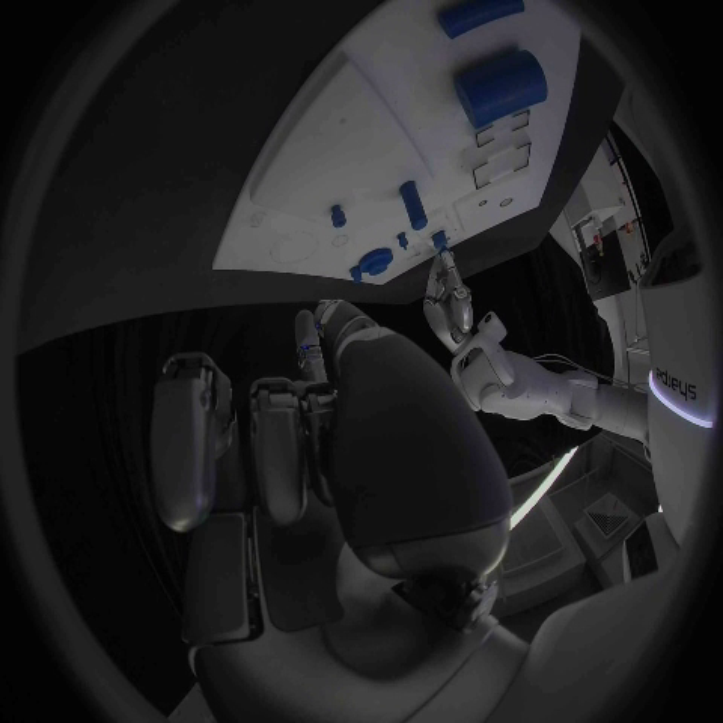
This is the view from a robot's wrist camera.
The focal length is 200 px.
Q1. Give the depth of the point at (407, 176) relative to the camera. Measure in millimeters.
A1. 154 millimeters

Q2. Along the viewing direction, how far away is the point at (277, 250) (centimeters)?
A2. 21.9 centimeters

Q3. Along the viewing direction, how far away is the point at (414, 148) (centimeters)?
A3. 12.8 centimeters

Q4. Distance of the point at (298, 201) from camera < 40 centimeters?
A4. yes

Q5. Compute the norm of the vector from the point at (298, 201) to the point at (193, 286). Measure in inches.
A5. 7.1 inches

